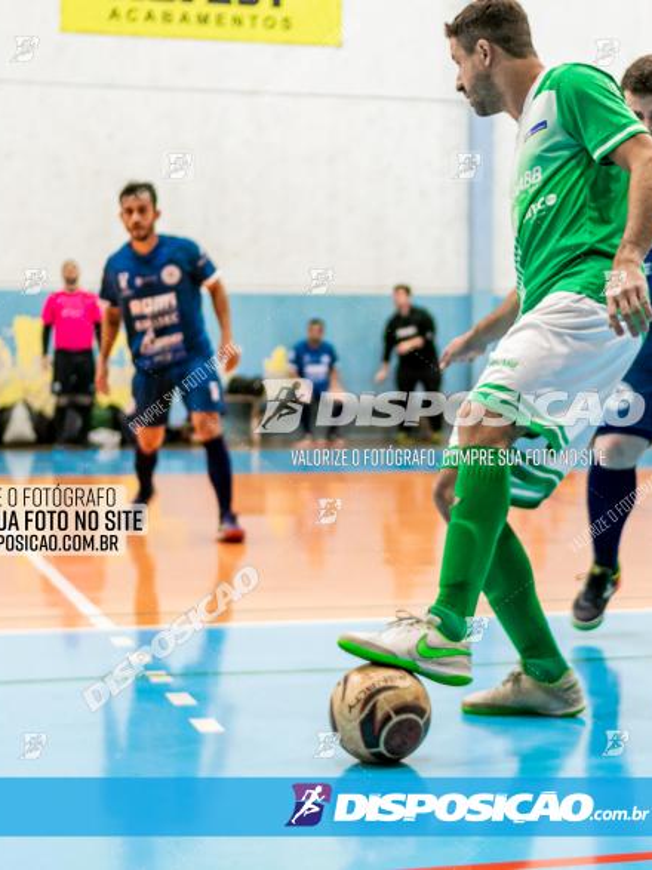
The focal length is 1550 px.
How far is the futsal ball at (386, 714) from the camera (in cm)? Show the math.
Edge pixels: (329, 714), (431, 714)
Actual size ≈ 27.0 cm
Apparent size = 431 − 329 = 102 px
Depth = focal length × actual size ÷ apparent size = 1550 × 27.0 ÷ 102 = 410.3 cm
